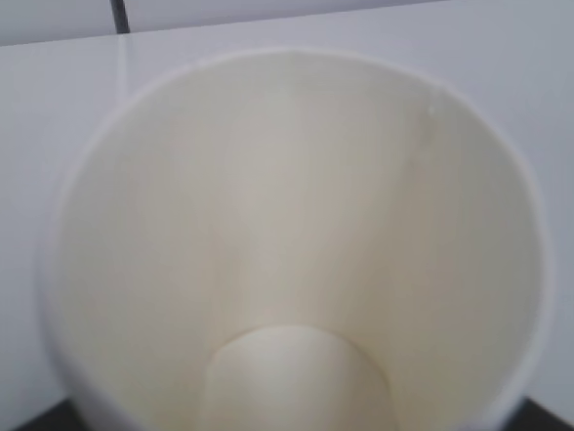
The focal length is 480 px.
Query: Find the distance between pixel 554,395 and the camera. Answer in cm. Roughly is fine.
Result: Approximately 13 centimetres
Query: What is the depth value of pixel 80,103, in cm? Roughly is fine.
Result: Approximately 24 centimetres
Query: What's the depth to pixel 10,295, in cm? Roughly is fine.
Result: Approximately 15 centimetres
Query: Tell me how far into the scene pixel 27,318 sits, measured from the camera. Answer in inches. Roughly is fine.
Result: Approximately 6 inches
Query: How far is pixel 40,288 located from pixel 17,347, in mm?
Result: Approximately 21 millimetres
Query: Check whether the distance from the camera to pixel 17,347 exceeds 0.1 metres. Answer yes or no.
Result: Yes
